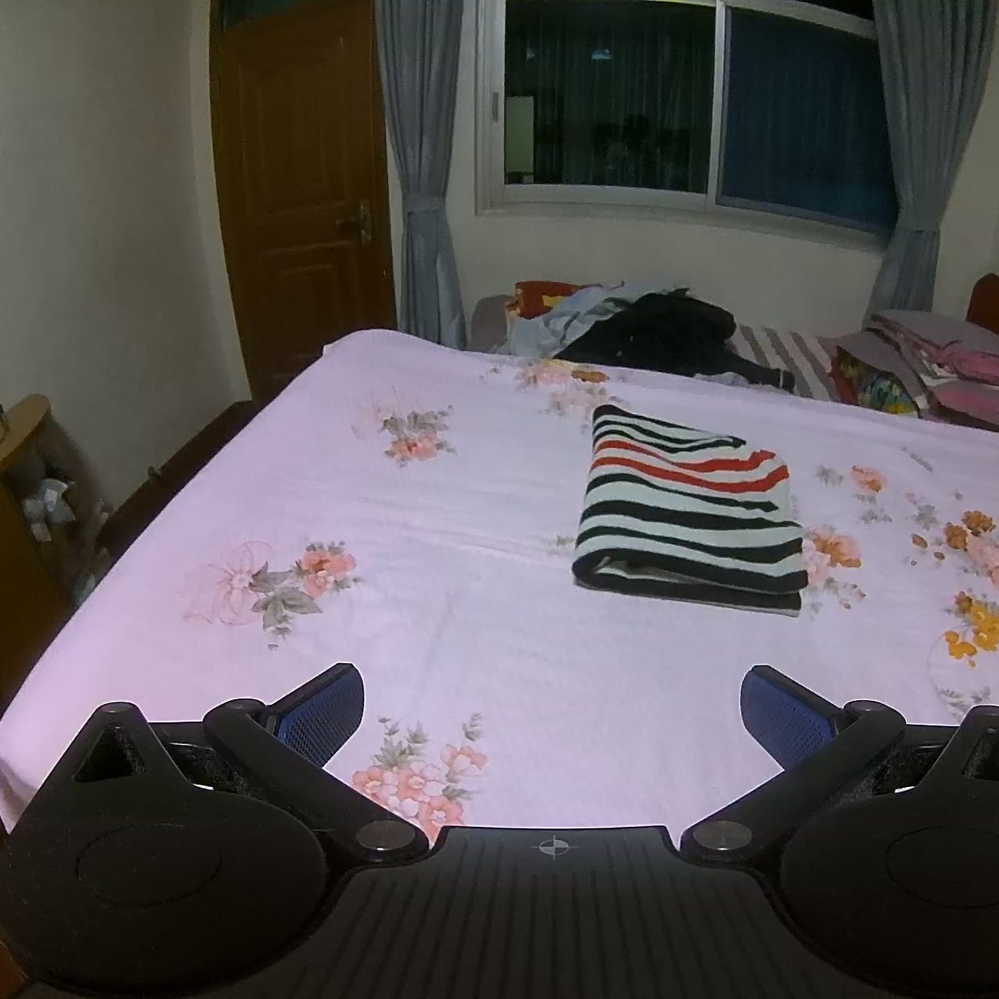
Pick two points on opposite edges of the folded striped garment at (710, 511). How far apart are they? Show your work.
Physical size ~ 21.8 cm
Opposite edges: (584, 495), (801, 524)
Size in the image = sqrt((801 - 584)**2 + (524 - 495)**2) = 219 px
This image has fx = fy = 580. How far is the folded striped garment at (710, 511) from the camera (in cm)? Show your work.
Distance = focal length * physical size / size in the image = 580 * 21.8 / 219 = 57.7 cm
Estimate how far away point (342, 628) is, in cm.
46.0
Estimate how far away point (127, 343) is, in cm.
175.1
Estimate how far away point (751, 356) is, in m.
1.745
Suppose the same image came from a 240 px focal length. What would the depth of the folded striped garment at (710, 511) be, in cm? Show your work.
Distance = focal length * physical size / size in the image = 240 * 21.8 / 219 = 23.9 cm
